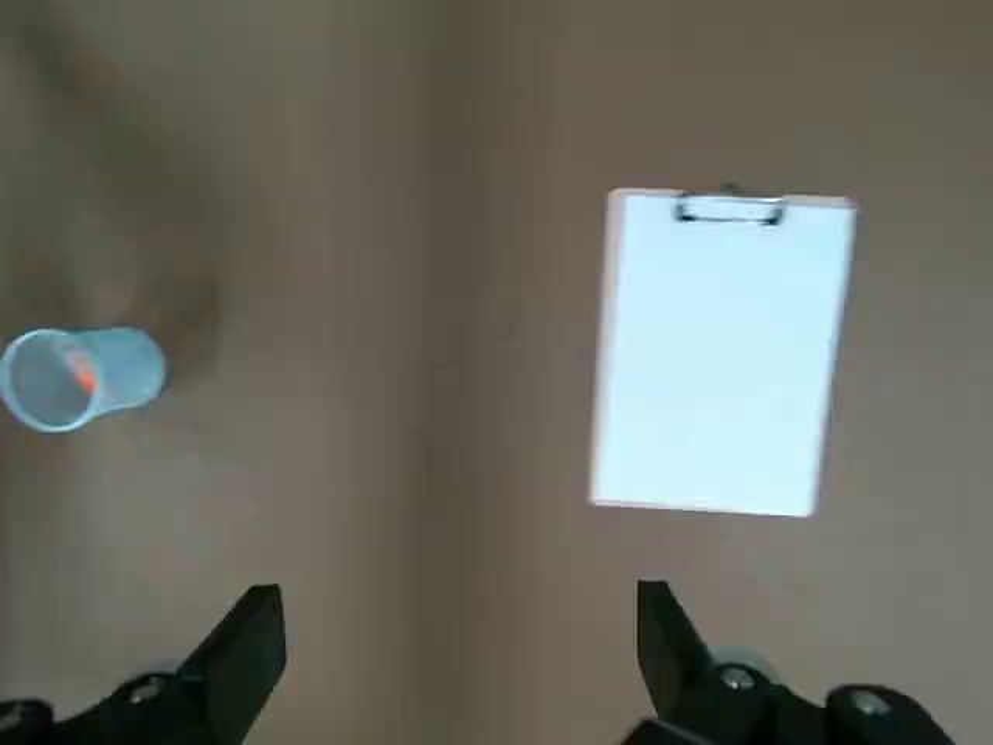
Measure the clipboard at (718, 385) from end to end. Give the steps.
Real span ≈ 30.9 cm
Edge pixels: (710, 509), (733, 191)
Apparent span = √((733 - 710)² + (509 - 191)²) = 319 px
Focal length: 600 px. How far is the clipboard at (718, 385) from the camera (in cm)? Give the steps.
Depth = focal length · real span / apparent span = 600 · 30.9 / 319 = 58.1 cm
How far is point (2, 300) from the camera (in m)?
0.613
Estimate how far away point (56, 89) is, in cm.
58.1
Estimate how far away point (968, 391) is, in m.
0.569
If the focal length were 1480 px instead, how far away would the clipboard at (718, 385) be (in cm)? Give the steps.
Depth = focal length · real span / apparent span = 1480 · 30.9 / 319 = 143.4 cm
